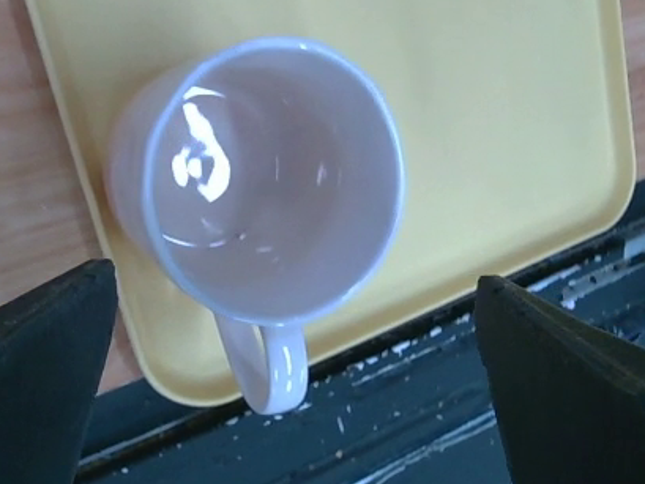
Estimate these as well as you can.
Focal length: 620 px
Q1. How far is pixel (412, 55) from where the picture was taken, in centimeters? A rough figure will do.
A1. Along the camera's viewing axis, pixel (412, 55) is 30 centimeters out.

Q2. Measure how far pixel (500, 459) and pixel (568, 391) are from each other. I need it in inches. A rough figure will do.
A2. Straight-line distance, pixel (500, 459) to pixel (568, 391): 12 inches.

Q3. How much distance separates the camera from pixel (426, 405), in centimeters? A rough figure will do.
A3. The camera is separated from pixel (426, 405) by 35 centimeters.

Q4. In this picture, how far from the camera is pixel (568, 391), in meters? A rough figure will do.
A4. Pixel (568, 391) lies at roughly 0.10 meters from the camera.

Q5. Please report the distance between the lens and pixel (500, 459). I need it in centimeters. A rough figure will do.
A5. The camera sees pixel (500, 459) at a depth of 38 centimeters.

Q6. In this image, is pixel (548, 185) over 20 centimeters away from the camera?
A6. yes

